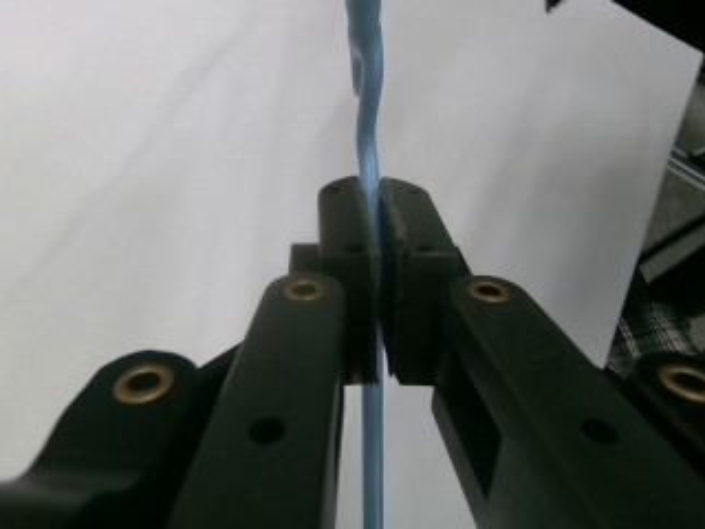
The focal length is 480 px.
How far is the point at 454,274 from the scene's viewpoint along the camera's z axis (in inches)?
3.44

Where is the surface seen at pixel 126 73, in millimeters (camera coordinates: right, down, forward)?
(-145, -123, 302)

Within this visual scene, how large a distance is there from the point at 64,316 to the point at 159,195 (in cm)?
8.4

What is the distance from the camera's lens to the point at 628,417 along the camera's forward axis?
0.189 feet

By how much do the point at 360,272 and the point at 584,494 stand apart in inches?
2.02

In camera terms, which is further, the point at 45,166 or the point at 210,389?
the point at 45,166

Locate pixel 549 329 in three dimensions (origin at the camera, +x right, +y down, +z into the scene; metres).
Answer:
(0.030, 0.010, 0.073)

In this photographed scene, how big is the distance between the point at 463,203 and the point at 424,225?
0.241m

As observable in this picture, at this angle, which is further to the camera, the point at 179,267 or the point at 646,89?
the point at 646,89

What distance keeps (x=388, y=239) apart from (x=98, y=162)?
0.805 feet

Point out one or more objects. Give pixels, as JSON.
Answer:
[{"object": "wire", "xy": [366, 133]}]

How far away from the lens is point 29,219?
0.845 feet

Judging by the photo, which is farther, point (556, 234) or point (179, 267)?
point (556, 234)

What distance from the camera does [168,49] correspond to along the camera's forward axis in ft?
1.038

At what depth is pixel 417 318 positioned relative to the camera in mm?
89

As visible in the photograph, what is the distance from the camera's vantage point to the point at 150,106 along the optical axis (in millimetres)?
298

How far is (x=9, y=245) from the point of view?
9.86 inches

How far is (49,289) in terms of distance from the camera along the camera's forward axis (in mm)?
248
